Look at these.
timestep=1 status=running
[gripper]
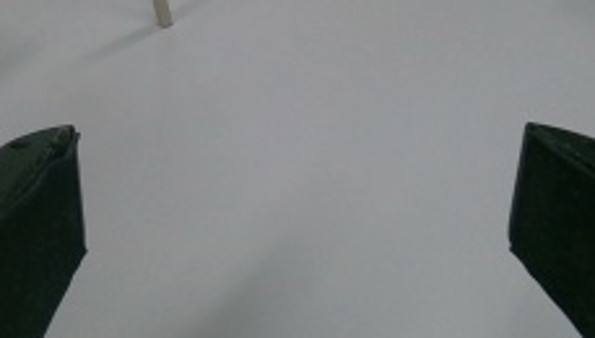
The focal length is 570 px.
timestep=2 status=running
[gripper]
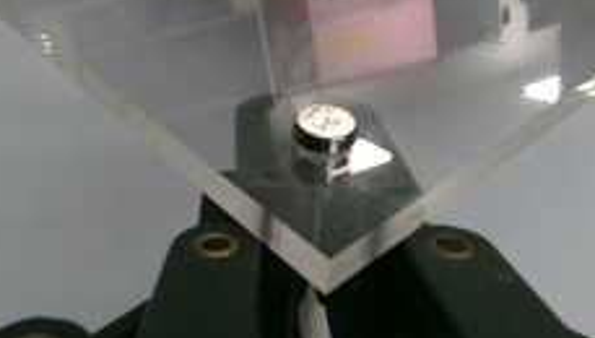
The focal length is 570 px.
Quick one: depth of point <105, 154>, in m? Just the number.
0.158

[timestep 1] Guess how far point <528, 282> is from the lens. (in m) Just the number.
0.176

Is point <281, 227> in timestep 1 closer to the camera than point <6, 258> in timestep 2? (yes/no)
No

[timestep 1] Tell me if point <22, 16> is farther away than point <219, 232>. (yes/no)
Yes

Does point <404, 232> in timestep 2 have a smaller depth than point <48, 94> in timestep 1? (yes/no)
Yes

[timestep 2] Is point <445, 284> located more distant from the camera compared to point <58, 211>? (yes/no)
No

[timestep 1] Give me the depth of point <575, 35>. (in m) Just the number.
0.259

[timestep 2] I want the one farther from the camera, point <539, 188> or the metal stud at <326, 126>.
point <539, 188>

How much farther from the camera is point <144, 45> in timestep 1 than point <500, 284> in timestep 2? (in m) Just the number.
0.149

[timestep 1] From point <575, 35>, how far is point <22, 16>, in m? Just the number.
0.240

